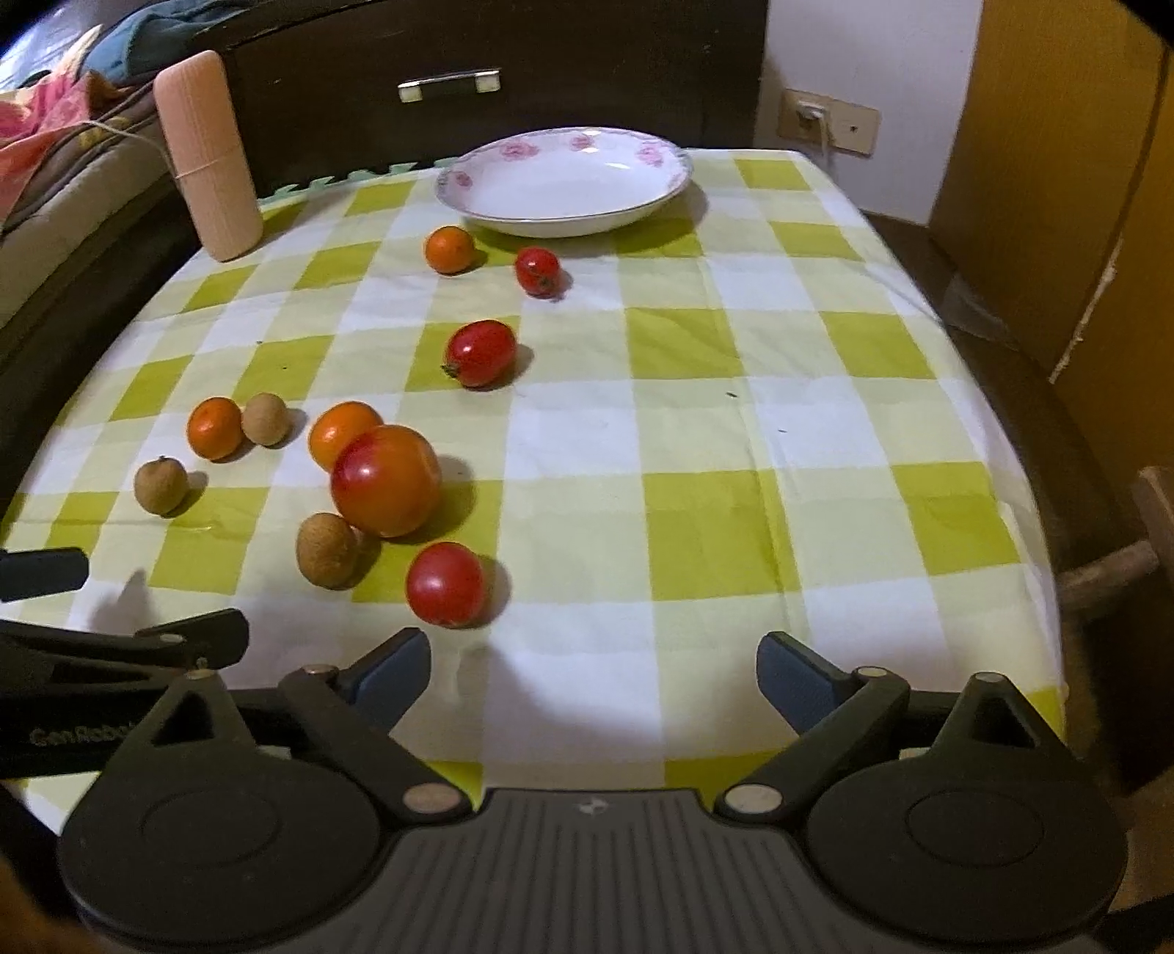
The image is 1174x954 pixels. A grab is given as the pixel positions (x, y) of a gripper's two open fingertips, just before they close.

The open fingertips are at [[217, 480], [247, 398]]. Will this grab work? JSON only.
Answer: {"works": true}

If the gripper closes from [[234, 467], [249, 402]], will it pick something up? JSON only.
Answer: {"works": true}

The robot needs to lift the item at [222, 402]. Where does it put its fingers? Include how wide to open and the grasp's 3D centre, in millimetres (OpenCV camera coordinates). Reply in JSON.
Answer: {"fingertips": [[226, 469], [241, 405]], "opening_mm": 45, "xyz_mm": [-180, -38, 233]}

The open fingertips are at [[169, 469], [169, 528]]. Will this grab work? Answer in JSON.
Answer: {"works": true}

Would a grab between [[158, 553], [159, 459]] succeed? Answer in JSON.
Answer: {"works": true}

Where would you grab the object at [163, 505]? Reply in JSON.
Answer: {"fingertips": [[117, 518], [227, 468]]}

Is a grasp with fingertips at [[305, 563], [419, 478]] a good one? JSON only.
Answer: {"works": false, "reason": "too_narrow"}

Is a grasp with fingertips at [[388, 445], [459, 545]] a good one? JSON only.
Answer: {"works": true}

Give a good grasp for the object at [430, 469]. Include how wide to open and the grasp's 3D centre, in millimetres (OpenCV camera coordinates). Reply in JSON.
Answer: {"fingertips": [[280, 544], [473, 491]], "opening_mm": 83, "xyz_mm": [-85, 3, 203]}

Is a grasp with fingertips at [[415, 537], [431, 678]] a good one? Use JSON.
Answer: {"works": false, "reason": "blocked"}

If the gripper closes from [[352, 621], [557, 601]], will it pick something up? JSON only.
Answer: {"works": true}

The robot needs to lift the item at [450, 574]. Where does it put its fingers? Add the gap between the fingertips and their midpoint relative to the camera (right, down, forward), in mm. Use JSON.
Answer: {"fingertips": [[388, 628], [513, 567]], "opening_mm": 50, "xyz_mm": [-49, 31, 189]}

